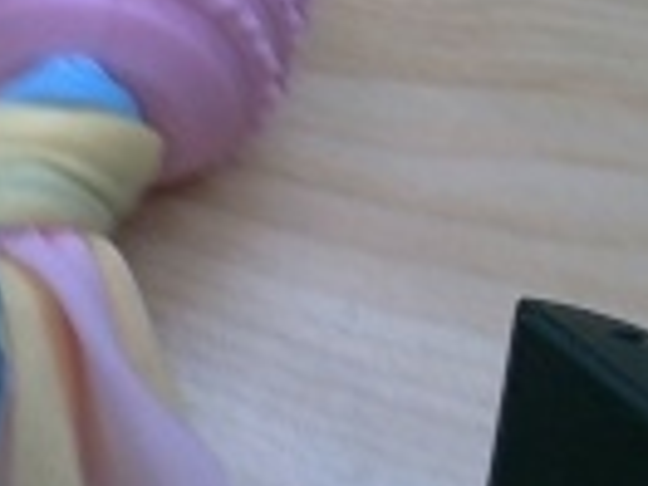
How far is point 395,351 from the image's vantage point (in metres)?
0.169

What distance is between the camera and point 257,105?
0.155m

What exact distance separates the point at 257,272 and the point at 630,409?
0.304ft

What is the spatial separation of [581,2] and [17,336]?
13.9 cm

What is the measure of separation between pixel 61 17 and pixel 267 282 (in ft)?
0.185

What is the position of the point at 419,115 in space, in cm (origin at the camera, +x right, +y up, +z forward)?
(1.5, 2.2, 19.7)

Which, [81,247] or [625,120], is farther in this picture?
[625,120]

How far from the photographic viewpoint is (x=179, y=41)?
13.9 centimetres

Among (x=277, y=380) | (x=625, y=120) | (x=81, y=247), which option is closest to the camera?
(x=81, y=247)

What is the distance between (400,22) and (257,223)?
0.054m

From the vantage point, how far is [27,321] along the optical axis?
0.405 ft

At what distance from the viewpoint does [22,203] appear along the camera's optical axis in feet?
0.422

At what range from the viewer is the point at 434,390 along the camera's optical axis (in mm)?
167

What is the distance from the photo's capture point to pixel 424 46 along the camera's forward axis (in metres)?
0.207

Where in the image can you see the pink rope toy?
(105, 66)

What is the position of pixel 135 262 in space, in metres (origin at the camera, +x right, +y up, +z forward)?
(-0.031, -0.003, 0.169)

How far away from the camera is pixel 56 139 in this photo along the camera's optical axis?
0.434ft
